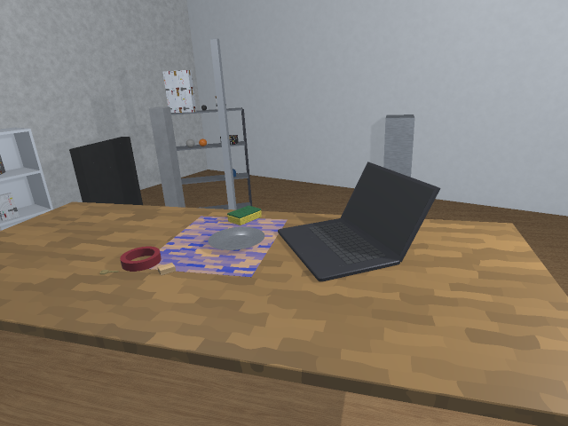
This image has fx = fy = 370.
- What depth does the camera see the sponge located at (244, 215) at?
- 1.25 meters
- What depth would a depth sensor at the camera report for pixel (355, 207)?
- 1.17 meters
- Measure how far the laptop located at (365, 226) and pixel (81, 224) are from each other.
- 0.99 meters
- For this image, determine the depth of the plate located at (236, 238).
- 1.13 meters
